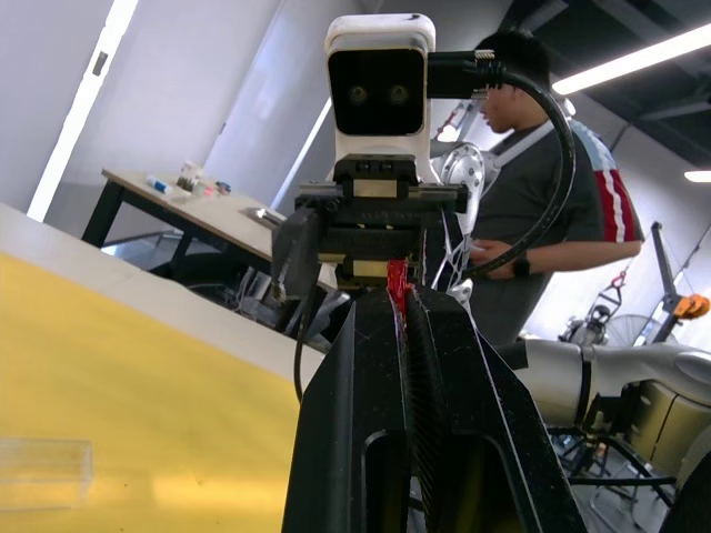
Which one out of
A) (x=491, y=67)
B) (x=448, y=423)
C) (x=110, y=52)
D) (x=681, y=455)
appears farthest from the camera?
(x=110, y=52)

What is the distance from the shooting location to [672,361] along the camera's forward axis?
0.300 metres

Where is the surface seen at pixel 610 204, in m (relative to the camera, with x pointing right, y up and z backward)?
(0.613, 0.143, -1.043)

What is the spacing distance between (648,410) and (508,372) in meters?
0.299

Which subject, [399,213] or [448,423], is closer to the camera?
[448,423]

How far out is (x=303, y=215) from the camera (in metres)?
0.180

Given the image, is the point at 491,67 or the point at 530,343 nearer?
the point at 491,67

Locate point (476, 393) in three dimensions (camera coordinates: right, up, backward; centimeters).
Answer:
(1.7, -1.8, -6.2)

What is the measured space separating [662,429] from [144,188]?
1230 mm

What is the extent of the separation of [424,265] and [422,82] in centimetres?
7.8

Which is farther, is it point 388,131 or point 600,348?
point 600,348

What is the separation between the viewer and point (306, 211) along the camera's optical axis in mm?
184

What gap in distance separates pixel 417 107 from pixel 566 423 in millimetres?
283

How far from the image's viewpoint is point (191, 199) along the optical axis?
1355 mm

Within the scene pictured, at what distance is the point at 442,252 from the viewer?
0.190m

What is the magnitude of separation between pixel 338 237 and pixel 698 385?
25.9cm

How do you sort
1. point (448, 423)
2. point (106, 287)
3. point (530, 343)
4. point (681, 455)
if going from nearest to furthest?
point (448, 423), point (681, 455), point (530, 343), point (106, 287)

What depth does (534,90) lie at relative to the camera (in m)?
0.186

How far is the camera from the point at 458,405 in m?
0.060

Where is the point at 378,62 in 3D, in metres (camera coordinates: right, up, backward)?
(0.009, 0.082, -0.178)

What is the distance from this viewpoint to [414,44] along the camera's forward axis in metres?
0.173

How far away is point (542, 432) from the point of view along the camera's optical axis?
61mm

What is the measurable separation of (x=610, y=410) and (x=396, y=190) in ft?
0.819
